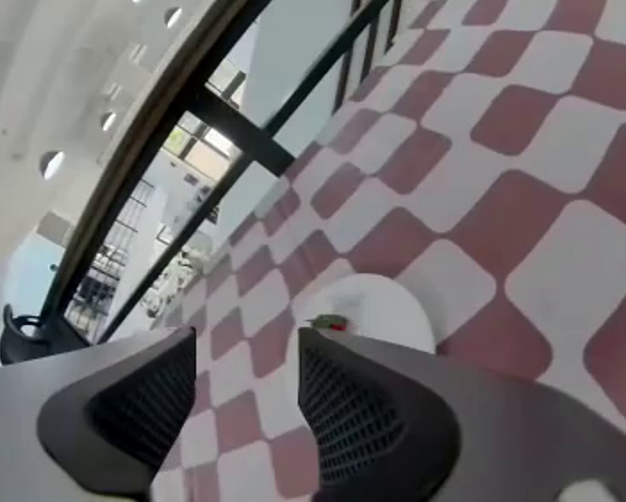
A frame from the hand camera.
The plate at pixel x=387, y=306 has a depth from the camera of 0.26 metres.
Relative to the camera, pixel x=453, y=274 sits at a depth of 0.23 metres.
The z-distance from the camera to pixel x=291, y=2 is 1.33 metres.
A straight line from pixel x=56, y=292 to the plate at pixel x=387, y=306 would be 0.83 metres long.
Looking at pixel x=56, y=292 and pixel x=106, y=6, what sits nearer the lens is pixel x=56, y=292.
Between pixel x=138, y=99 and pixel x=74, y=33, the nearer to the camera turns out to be pixel x=74, y=33.
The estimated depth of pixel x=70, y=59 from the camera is 2.60 metres.
